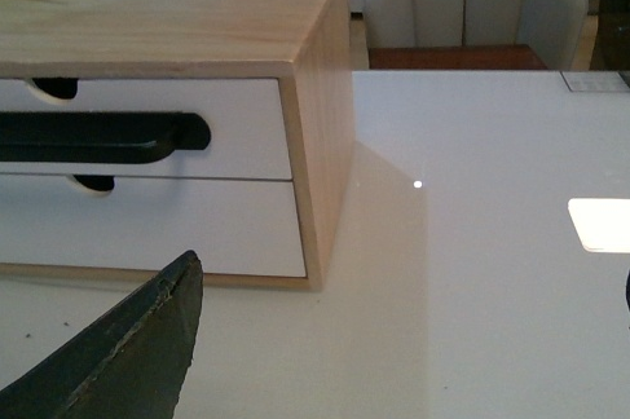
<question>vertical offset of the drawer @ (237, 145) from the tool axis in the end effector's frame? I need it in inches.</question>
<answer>Down: 4.2 inches</answer>
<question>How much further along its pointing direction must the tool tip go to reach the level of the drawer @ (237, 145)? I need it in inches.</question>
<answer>9.7 inches</answer>
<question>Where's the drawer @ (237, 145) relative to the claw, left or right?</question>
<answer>Left</answer>
